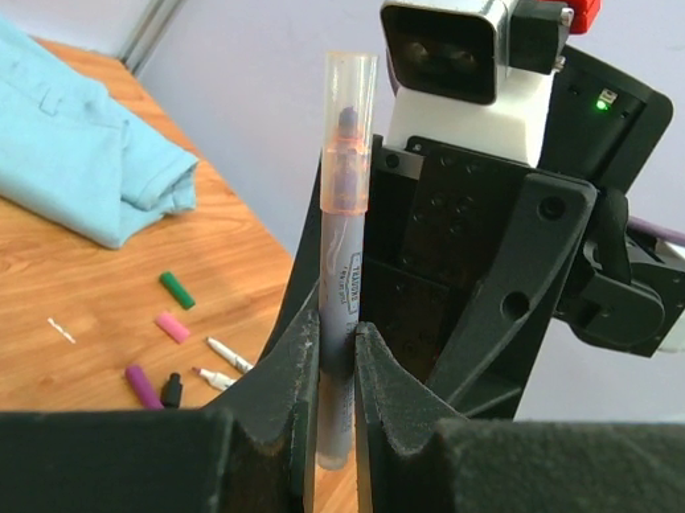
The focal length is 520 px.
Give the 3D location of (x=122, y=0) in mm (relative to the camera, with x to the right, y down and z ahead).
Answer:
(-320, -371, 749)

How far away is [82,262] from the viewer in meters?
0.445

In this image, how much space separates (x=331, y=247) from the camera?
0.435 feet

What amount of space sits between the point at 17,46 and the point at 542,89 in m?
0.567

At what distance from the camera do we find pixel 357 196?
0.129 meters

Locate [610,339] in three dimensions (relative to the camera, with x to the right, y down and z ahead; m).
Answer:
(0.137, 0.042, 0.263)

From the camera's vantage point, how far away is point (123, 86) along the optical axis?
741 millimetres

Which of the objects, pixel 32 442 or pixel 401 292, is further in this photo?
pixel 401 292

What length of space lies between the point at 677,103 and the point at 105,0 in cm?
75.5

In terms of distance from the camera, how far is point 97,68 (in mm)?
721

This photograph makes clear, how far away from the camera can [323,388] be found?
144 millimetres

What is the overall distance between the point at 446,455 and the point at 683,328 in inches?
11.91

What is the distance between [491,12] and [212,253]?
0.488 metres

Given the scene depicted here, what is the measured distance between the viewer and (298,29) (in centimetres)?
73.9

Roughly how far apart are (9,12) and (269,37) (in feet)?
1.077

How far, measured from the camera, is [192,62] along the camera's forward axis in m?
0.811

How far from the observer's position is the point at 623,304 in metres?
0.252

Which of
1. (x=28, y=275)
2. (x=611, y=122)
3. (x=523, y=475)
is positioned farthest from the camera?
(x=28, y=275)

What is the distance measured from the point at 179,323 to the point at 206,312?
0.179ft

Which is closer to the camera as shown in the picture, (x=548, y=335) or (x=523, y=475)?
(x=523, y=475)

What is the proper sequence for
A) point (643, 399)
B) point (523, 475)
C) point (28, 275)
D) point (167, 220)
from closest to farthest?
point (523, 475)
point (28, 275)
point (167, 220)
point (643, 399)

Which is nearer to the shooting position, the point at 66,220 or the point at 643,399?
the point at 66,220

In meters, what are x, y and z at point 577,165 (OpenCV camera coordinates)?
(0.106, -0.041, 0.233)
